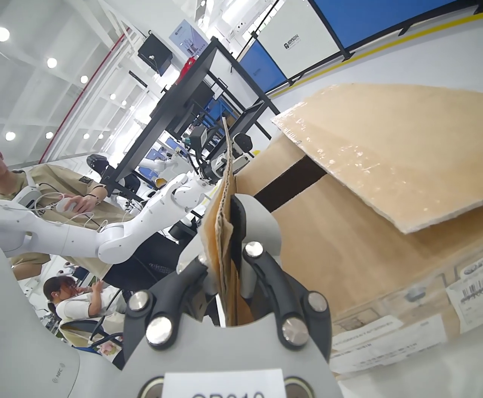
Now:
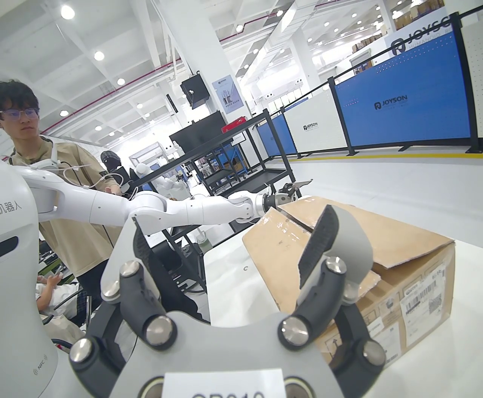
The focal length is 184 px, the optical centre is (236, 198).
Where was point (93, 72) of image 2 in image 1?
[55, 81]
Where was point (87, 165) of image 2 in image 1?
[64, 177]
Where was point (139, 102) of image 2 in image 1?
[111, 92]
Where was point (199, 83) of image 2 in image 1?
[155, 44]
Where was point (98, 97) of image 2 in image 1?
[71, 104]
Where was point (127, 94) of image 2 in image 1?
[96, 88]
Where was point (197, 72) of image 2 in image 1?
[149, 32]
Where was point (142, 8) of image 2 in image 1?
out of view
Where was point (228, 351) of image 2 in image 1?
on the gripper
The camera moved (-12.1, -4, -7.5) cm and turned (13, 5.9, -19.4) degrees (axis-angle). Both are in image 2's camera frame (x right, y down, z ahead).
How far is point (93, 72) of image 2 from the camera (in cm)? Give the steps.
Match in image 1: (55, 81)
Lens distortion: too large to triangulate
Estimated depth ≈ 413.8 cm
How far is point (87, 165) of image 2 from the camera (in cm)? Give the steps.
Match in image 1: (64, 177)
Lens distortion: too large to triangulate
Estimated depth ≈ 81.9 cm
